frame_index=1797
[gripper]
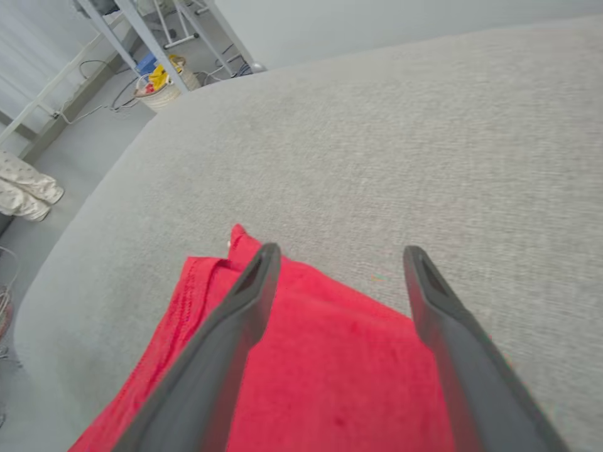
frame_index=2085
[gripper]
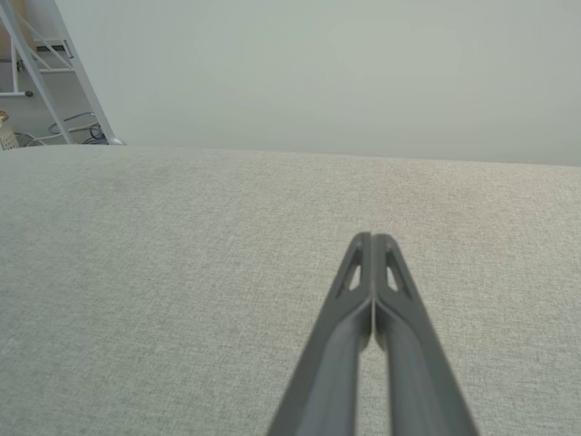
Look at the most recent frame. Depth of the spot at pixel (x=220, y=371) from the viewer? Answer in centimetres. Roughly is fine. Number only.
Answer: 25
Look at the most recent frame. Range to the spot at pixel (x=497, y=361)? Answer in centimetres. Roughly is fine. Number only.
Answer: 21
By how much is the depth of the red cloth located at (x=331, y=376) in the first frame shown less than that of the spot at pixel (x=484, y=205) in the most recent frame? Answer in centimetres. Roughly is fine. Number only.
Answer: 17
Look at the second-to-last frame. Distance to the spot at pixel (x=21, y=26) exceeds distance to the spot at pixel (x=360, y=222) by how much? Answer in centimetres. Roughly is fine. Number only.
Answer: 243
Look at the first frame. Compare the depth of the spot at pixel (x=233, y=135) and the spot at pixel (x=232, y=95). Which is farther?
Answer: spot at pixel (x=232, y=95)
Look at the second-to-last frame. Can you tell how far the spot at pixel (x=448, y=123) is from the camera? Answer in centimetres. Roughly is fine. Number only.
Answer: 22
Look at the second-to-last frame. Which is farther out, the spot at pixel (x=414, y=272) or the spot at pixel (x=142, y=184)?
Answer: spot at pixel (x=142, y=184)
